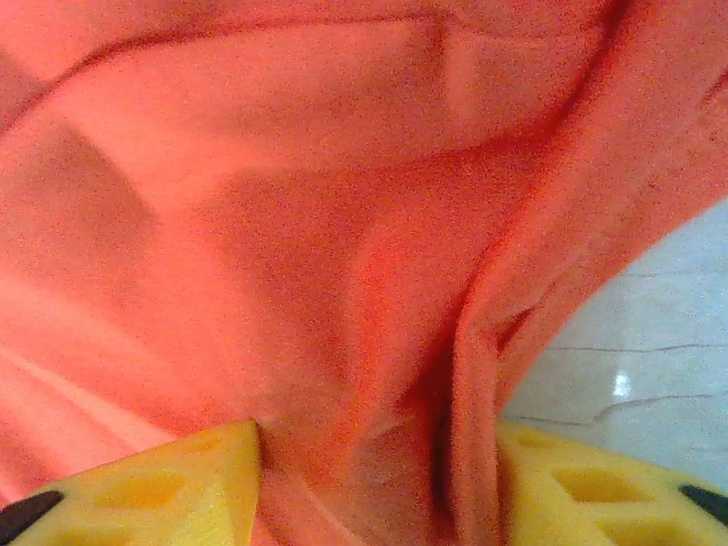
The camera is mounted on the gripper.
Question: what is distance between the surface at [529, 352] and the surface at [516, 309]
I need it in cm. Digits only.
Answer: 1.0

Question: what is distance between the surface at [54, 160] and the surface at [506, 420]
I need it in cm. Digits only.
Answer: 10.3

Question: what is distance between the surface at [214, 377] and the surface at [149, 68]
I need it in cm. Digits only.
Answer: 6.1

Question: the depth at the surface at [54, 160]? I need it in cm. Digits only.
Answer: 8.9

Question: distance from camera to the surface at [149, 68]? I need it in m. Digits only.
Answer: 0.078

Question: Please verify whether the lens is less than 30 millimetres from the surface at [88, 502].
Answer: No

